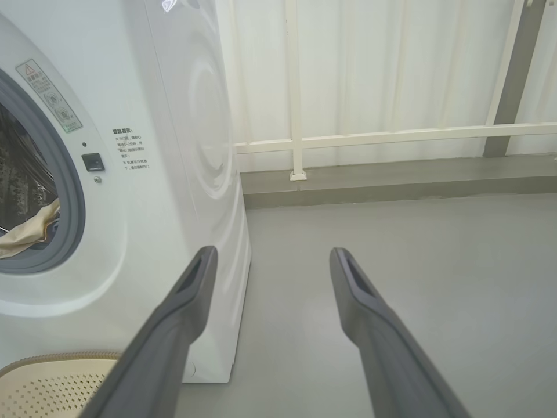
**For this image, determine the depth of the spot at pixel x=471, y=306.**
about 26.7 inches

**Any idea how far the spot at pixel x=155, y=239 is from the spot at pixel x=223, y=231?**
about 8.0 inches

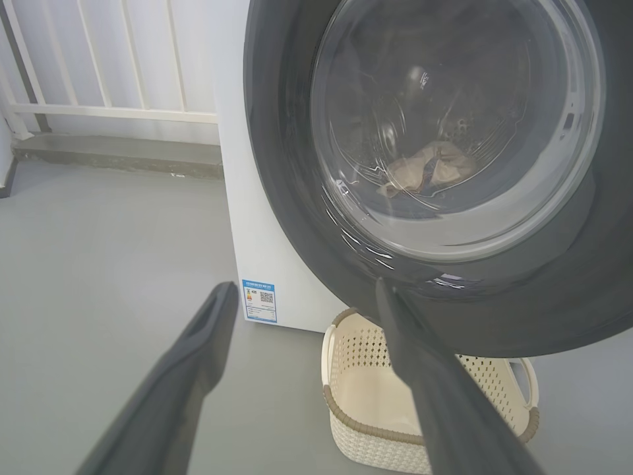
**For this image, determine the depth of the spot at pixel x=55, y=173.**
about 56.7 inches

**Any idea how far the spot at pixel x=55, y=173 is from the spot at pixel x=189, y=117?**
about 27.5 inches

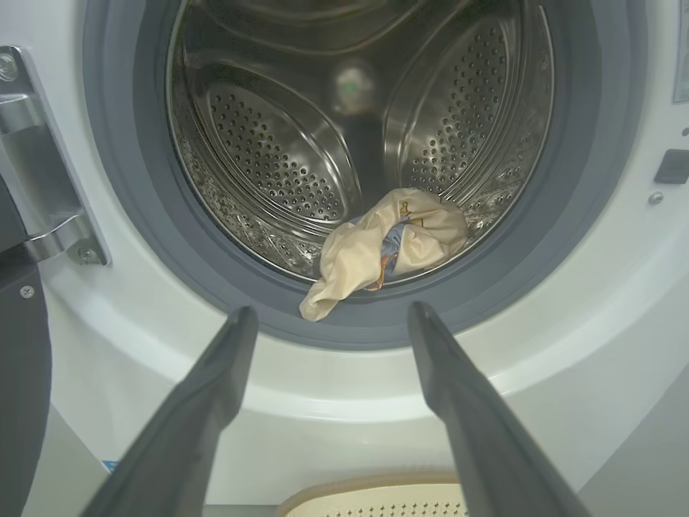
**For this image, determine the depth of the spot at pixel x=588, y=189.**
about 8.9 inches

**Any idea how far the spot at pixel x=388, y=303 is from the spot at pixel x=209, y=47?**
about 17.6 inches

